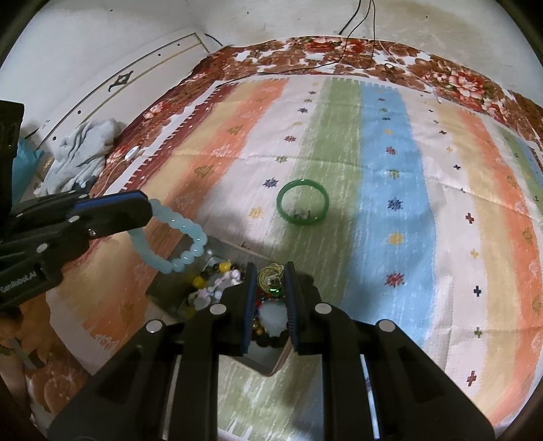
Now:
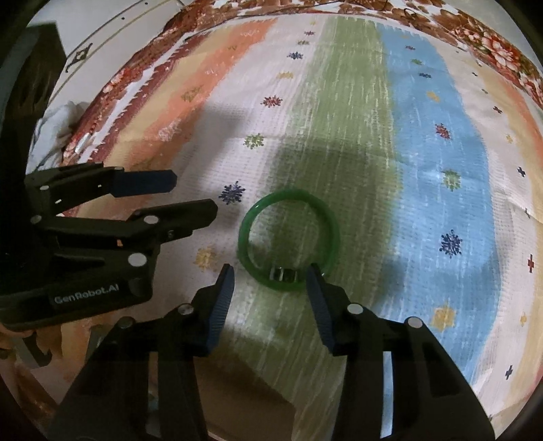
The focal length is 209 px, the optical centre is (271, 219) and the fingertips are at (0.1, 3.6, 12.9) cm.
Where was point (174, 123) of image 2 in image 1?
[225, 147]
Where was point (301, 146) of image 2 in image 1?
[308, 161]
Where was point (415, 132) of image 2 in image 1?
[372, 153]
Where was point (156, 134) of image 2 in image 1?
[211, 152]
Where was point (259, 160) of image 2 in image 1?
[285, 168]
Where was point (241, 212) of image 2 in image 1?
[276, 191]
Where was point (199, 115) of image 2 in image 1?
[243, 144]
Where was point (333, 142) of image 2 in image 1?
[325, 159]
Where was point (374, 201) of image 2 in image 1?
[346, 186]
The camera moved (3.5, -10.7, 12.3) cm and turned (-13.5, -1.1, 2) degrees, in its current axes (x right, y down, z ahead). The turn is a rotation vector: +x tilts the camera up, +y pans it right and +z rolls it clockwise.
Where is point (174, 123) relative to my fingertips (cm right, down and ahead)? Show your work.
In image 1: (225, 147)
Lens distortion: too large to triangulate
Estimated depth ≈ 23.4 cm
Right of the camera ≈ -12.8 cm
Down from the camera ≈ -12.8 cm
Offset = (right, down, depth) − fingertips = (-12.8, -12.8, 23.4) − (0.1, 3.6, 12.9) = (-12.9, -16.4, 10.5) cm
Is that point where the fingertips would close? no
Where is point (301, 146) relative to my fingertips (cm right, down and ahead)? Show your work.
In image 1: (308, 161)
Lens distortion: small
Corrected for the turn = (308, 161) rotated by (13.5, 1.1, -2) degrees = (313, 101)
Shift in y = 101 − 146 = -45 px
Pixels from centre = 101 − 219 = -118 px
Depth = (focal length × move down − pixels from centre × move ahead) / shift = (209 × (-10.7) − (-118) × 12.3) / (-45) = (-2236.3 − (-1451.4)) / (-45) = -784.9 / (-45) = 17.4 cm
Right of the camera ≈ 2.7 cm
Down from the camera ≈ -6.4 cm
Offset = (right, down, depth) − fingertips = (2.7, -6.4, 17.4) − (0.1, 3.6, 12.9) = (2.6, -10.0, 4.5) cm
Is that point where the fingertips would close? no
